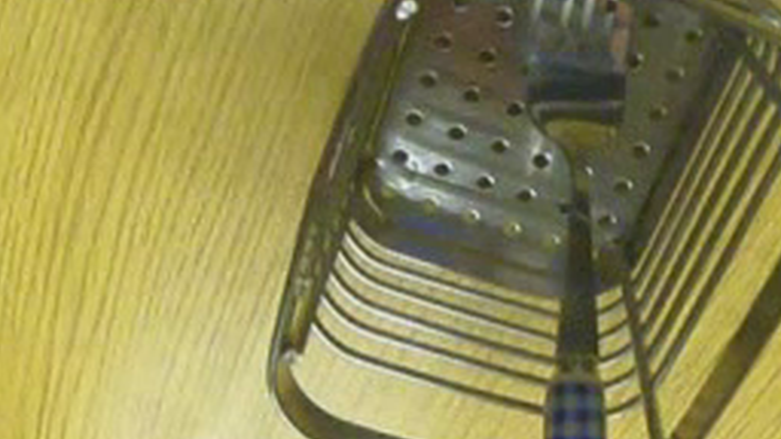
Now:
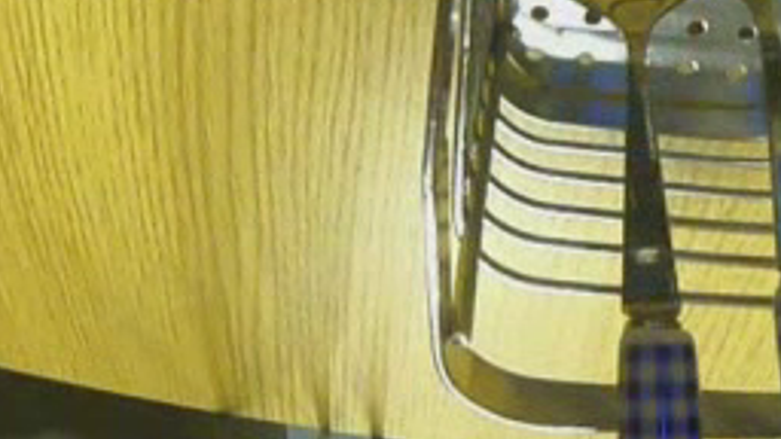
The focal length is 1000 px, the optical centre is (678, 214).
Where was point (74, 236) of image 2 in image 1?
out of view
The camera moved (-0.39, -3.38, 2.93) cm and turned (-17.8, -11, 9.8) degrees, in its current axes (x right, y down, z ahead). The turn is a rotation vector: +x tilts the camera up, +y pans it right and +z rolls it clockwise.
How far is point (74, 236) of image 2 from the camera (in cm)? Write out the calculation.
In image 1: out of view, so can't triangulate
Depth ≈ 25.0 cm
